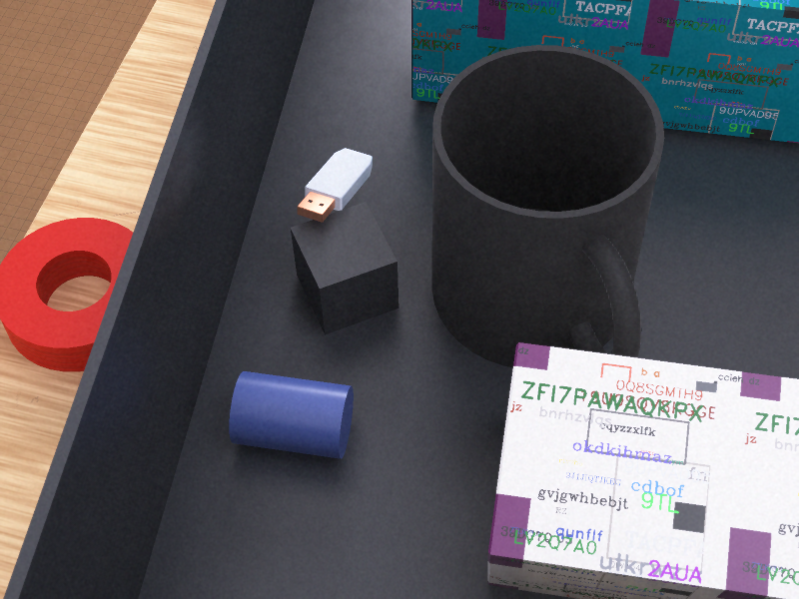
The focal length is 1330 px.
How far away from the viewer does pixel [0, 146] sit? Reply in plain English. In this image, the depth of pixel [0, 146] is roughly 154.9 cm.
How far away from the viewer does pixel [663, 97] sit? Reply in plain English. In this image, the depth of pixel [663, 97] is roughly 61.0 cm.
How far away from the viewer does pixel [659, 191] sit? Reply in plain English. In this image, the depth of pixel [659, 191] is roughly 60.9 cm.
